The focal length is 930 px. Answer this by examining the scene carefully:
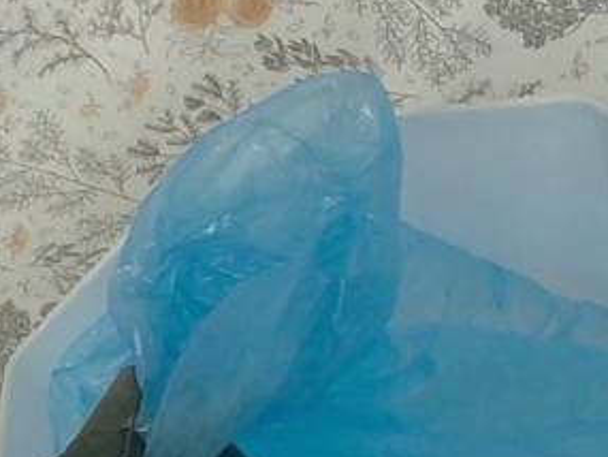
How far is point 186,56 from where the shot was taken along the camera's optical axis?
0.601m

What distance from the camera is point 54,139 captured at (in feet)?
2.036

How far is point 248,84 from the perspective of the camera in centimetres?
58.0

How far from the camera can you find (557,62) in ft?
1.701

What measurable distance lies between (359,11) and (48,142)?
22.5 cm

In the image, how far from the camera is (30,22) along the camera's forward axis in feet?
2.154

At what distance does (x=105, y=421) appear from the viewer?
113mm

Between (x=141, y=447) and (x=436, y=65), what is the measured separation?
462 millimetres

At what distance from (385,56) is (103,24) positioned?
205mm

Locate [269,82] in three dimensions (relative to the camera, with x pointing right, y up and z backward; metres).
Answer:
(-0.023, 0.089, -0.574)

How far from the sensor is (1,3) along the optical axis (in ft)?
2.205

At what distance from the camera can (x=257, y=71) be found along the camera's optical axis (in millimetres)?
580

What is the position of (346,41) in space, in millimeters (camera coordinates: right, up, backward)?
(23, 111, -565)

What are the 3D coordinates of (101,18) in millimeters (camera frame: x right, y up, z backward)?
(-142, 146, -634)

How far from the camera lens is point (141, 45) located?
61.5 cm
